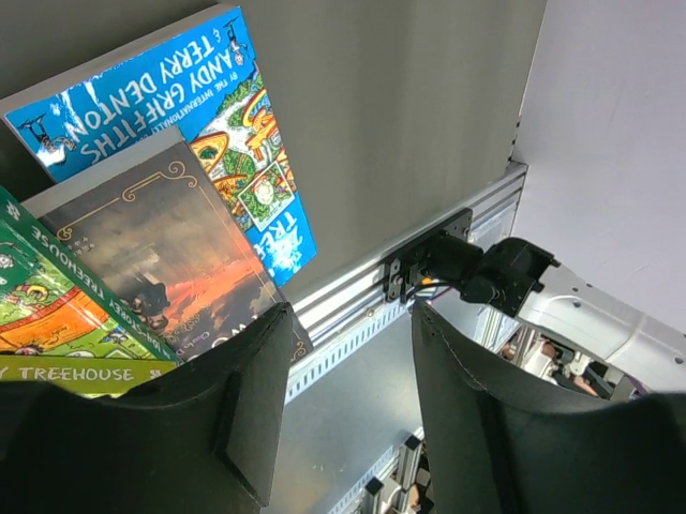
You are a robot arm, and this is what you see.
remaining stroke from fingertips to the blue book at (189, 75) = 13.5 cm.
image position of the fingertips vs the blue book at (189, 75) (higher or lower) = Lower.
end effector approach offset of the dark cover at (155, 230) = 6.6 cm.
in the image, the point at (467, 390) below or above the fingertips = Below.
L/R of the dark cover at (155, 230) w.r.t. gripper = Left.
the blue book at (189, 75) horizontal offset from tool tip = Left 8.7 cm.
